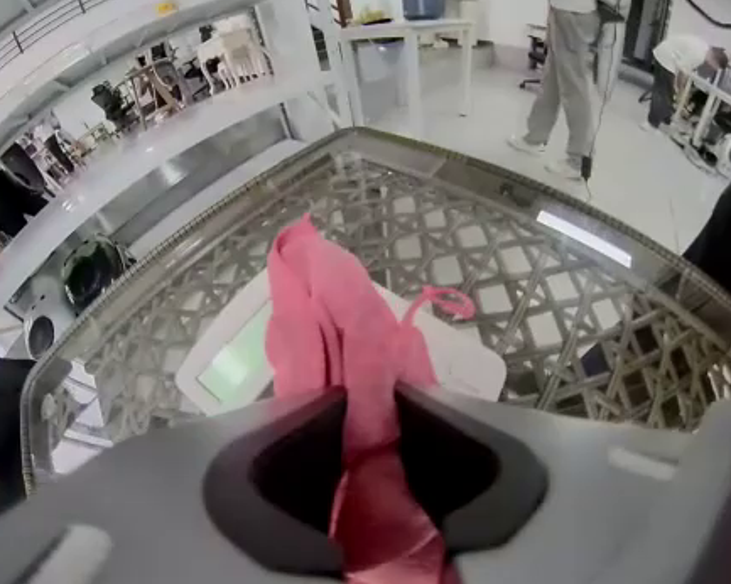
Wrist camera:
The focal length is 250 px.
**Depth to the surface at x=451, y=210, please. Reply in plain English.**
Depth: 232mm.

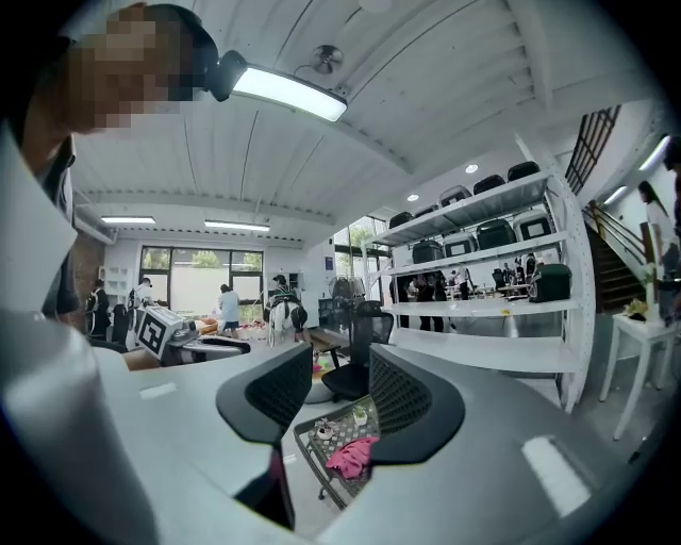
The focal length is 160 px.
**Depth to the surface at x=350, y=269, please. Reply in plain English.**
Depth: 6022mm.

